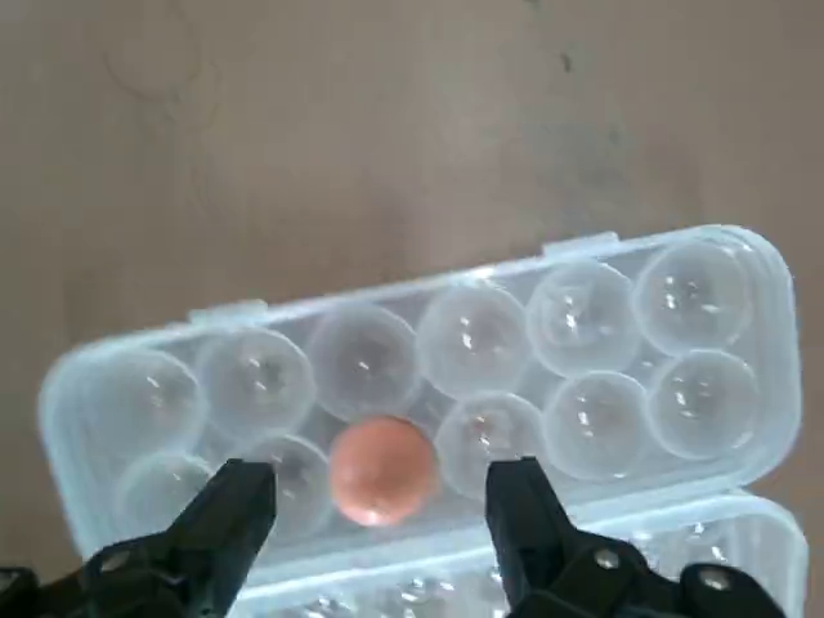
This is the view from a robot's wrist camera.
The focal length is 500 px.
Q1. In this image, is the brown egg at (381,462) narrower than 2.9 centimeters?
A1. No

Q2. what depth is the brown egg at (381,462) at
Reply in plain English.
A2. 19.6 centimeters.

